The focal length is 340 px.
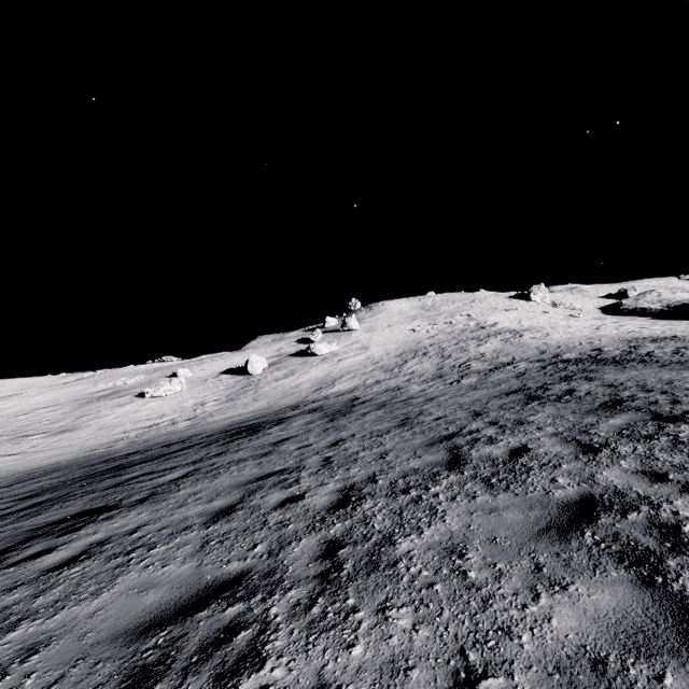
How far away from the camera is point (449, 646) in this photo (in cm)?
243

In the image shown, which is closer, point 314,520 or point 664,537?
point 664,537

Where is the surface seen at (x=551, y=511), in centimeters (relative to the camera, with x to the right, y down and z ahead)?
(237, 192, 394)

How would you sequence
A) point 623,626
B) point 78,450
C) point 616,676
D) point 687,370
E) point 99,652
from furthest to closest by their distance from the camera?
point 78,450, point 687,370, point 99,652, point 623,626, point 616,676

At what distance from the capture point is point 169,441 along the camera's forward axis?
17.4m

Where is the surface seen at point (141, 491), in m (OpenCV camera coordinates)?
(-4.95, 3.58, 8.40)

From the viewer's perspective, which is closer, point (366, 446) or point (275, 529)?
point (275, 529)

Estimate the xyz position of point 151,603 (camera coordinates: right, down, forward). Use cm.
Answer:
(-203, 272, 362)

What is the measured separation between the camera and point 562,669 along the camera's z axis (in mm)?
2115

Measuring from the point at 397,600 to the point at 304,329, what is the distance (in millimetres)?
72305

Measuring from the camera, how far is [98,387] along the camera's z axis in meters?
41.9

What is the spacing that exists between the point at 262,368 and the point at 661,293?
62.9 meters

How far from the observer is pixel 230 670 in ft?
8.42

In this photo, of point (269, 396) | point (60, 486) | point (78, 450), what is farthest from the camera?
point (269, 396)

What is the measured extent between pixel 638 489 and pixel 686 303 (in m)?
54.9

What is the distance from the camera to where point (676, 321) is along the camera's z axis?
3894 centimetres

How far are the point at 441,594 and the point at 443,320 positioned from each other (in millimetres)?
50990

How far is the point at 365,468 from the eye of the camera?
22.4ft

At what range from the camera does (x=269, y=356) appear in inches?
1750

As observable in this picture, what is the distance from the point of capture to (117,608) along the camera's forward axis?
363 centimetres

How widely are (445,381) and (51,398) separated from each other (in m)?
44.0

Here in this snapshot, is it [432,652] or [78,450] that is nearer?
[432,652]

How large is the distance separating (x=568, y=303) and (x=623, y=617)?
6409cm
